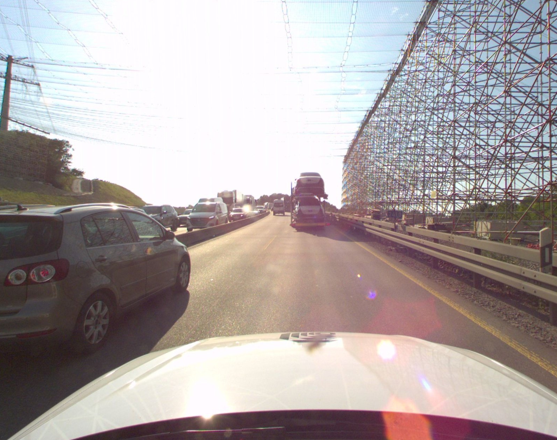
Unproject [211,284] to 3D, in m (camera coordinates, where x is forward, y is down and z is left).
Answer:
(6.90, 1.24, 1.28)

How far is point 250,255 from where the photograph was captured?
1075 cm

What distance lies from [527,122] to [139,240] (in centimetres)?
2053

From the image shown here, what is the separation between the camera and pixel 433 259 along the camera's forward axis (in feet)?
26.9

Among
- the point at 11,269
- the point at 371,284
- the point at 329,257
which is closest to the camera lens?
the point at 11,269

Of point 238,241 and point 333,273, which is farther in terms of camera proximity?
point 238,241

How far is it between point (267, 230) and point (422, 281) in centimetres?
1578

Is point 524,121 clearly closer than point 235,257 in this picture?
No

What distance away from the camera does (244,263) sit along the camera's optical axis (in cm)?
943

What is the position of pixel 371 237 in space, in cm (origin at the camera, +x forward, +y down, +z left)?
(1611, 82, -453)

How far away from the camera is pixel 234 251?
39.1 feet

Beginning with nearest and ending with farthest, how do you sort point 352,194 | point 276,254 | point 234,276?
point 234,276 → point 276,254 → point 352,194

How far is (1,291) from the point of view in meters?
2.76

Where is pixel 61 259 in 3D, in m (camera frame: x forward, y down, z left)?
(3.43, 0.36, 2.04)

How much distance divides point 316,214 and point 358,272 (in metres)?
13.3

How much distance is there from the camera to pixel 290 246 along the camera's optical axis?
13043 millimetres

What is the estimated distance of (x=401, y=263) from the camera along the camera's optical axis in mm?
8742

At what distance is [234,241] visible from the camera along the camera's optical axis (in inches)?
613

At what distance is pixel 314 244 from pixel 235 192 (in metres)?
36.5

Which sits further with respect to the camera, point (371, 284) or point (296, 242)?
point (296, 242)

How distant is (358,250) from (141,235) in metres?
8.18

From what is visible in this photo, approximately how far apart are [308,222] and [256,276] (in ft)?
51.5

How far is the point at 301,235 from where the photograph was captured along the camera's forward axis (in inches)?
718
